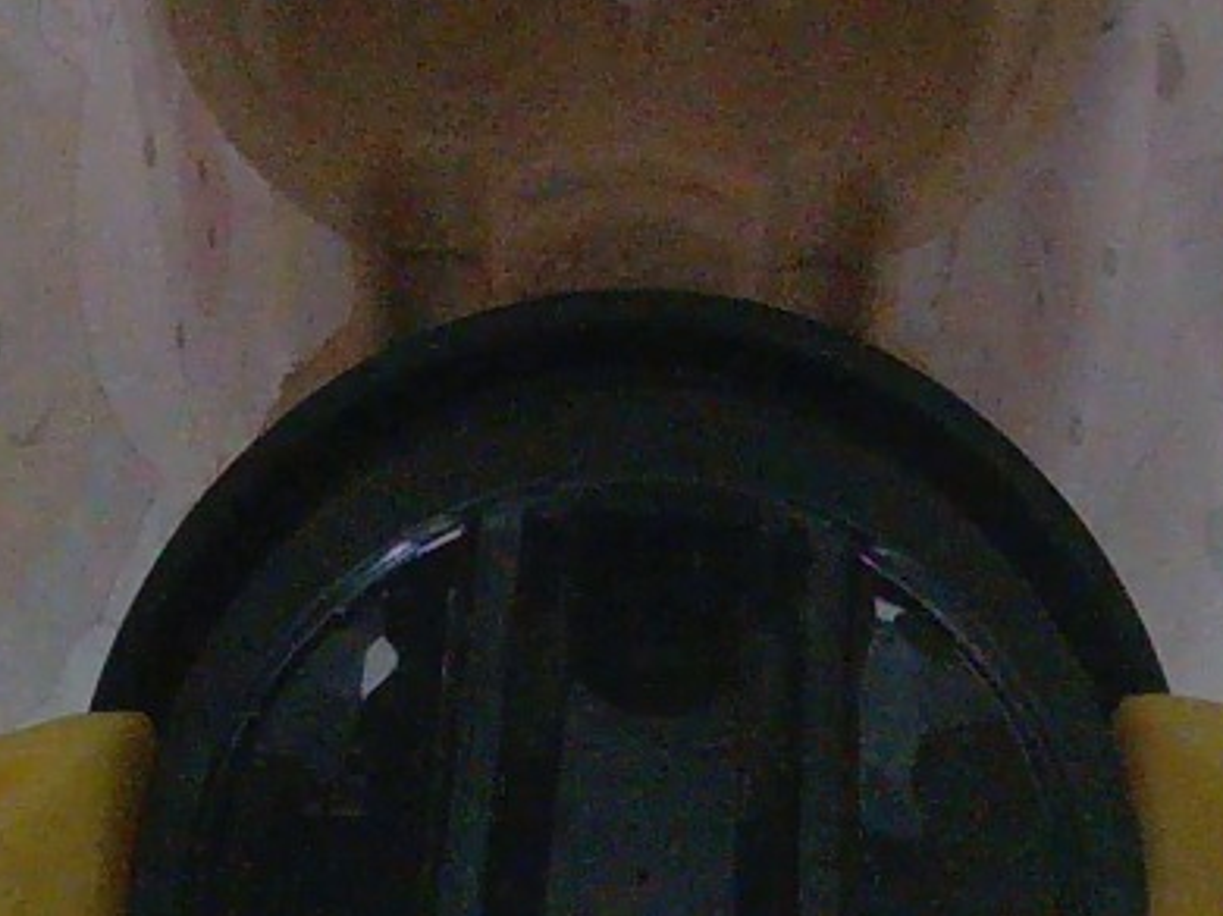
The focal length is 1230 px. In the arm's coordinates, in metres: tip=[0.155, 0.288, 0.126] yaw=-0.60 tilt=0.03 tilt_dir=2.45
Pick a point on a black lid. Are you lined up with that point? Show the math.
Black lid: at (628, 676)
Going straight down, the gripper lands at: (635, 763)
Offset right in the picture ≈ -0.001 m
Offset up in the picture ≈ 0.012 m
Picture right, in the arm's axes = (cos(yaw), sin(yaw)) = (cos(-0.60), sin(-0.60)) = (0.825, -0.565)
Picture up, in the arm's axes = (-sin(yaw), cos(yaw)) = (0.565, 0.825)
Move = offset right × picture right + offset up × picture up = -0.001 × (0.825, -0.565) + 0.012 × (0.565, 0.825) = (0.006, 0.010) m
Goal = tip + move = (0.155, 0.288) + (0.006, 0.010) = (0.161, 0.298) m
Length of the move = √(0.006² + 0.010²) = 0.012 m
Lined up (within 0.02 m)? 0.012 < 0.02, so yes
